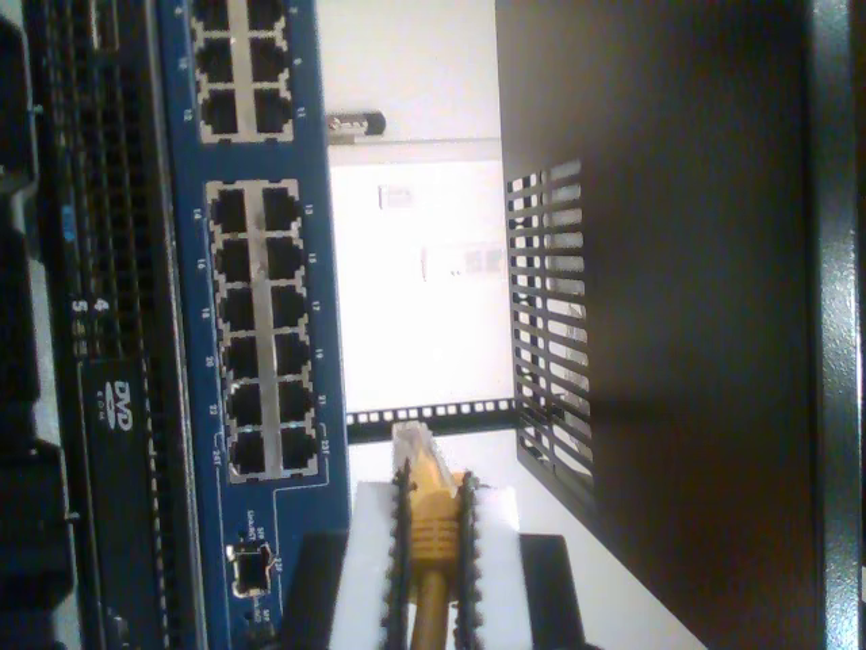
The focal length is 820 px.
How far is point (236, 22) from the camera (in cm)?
23.3
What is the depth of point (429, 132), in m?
3.531
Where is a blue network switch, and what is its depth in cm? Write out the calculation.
Position in the image: (241, 84)
Opposite edges: (185, 326), (336, 314)
Span in pixels = sqrt((336 - 185)**2 + (326 - 314)**2) = 151 px
Physical span ~ 4.3 cm
Depth = focal length * physical span / span in pixels = 820 * 4.3 / 151 = 23.4 cm
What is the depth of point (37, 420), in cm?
21.8
